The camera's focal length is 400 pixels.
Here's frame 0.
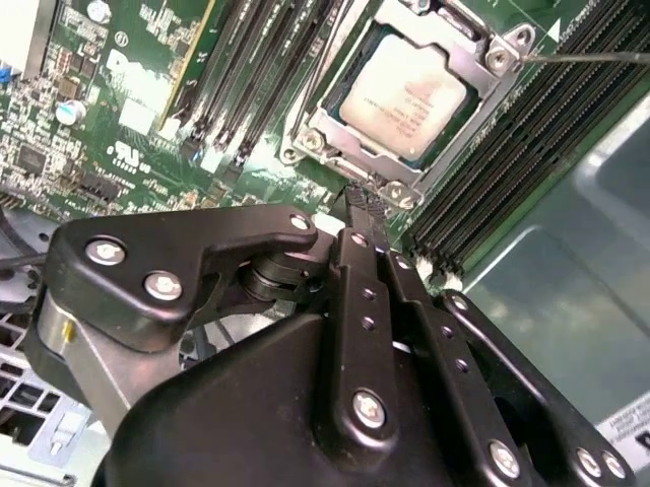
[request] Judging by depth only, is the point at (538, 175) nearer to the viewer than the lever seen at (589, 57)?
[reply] No.
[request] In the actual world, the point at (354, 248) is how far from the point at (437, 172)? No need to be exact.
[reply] 94 mm.
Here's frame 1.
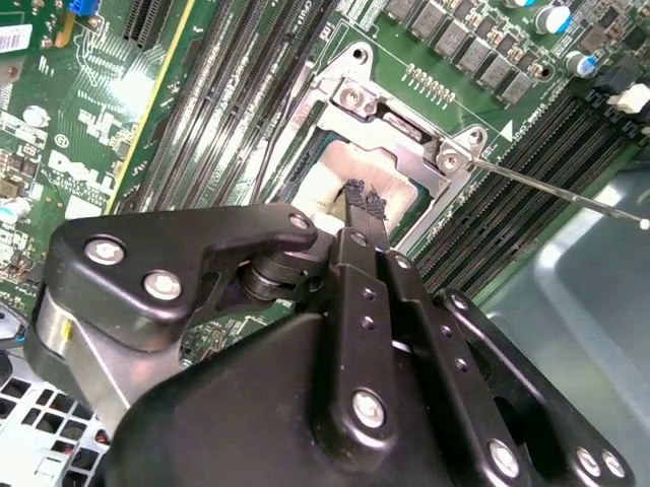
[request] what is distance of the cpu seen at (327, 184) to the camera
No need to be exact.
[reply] 161 mm.
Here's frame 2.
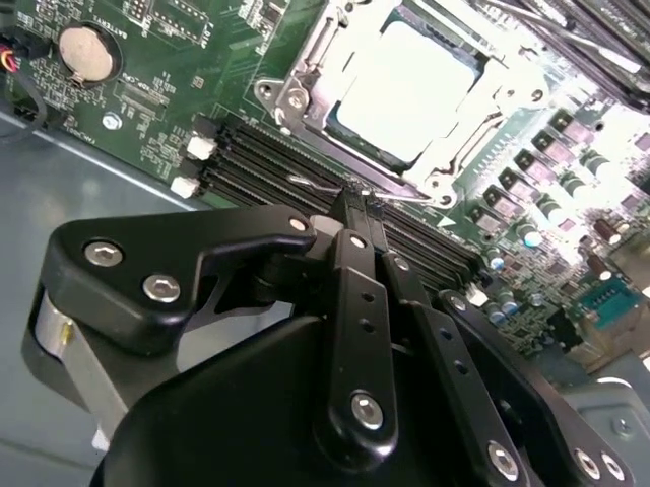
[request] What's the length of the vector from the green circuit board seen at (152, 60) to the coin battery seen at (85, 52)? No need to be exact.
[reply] 24 mm.
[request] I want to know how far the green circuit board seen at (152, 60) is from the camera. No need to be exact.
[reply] 160 mm.
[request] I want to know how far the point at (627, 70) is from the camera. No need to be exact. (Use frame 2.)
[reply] 151 mm.
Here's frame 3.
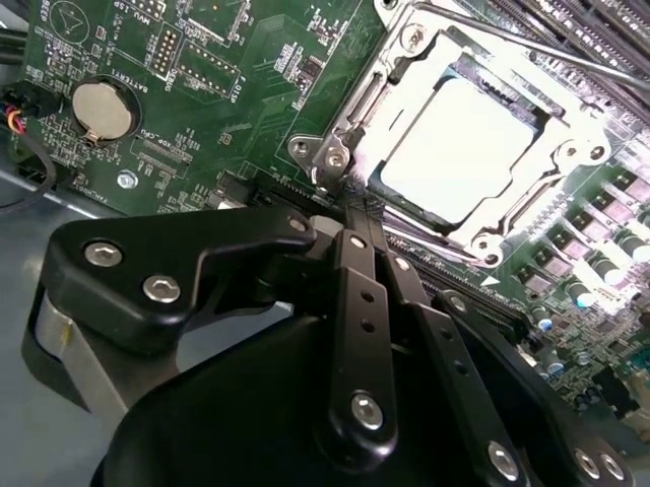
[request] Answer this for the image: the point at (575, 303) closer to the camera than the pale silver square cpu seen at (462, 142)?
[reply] No.
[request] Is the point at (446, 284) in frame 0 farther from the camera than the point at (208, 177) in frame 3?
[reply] Yes.
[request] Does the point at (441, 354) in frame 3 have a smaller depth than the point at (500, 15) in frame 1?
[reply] Yes.
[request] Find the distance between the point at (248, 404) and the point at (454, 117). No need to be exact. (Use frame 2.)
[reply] 138 mm.
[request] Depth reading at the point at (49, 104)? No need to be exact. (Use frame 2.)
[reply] 172 mm.
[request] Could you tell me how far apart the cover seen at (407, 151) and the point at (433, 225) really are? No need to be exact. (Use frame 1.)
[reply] 40 mm.
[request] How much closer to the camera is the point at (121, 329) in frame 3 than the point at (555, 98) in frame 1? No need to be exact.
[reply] 84 mm.
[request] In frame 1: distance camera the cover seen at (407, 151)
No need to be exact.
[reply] 155 mm.
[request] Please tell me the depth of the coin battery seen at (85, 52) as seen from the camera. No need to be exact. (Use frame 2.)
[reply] 154 mm.
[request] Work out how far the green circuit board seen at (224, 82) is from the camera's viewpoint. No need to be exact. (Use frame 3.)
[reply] 138 mm.
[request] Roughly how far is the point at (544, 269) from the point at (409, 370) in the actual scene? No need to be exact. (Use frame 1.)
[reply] 129 mm.
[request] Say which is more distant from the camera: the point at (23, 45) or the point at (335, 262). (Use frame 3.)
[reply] The point at (23, 45).
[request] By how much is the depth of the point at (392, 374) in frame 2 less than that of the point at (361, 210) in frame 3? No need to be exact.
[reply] 74 mm.
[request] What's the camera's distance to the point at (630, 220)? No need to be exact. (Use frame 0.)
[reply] 158 mm.
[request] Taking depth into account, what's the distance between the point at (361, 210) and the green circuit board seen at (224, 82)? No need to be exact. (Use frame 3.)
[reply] 65 mm.
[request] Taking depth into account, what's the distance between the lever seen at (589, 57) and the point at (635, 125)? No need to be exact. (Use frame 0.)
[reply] 65 mm.
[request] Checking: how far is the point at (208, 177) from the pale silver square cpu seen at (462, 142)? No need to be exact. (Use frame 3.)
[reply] 95 mm.
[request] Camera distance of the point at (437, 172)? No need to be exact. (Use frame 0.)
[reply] 192 mm.
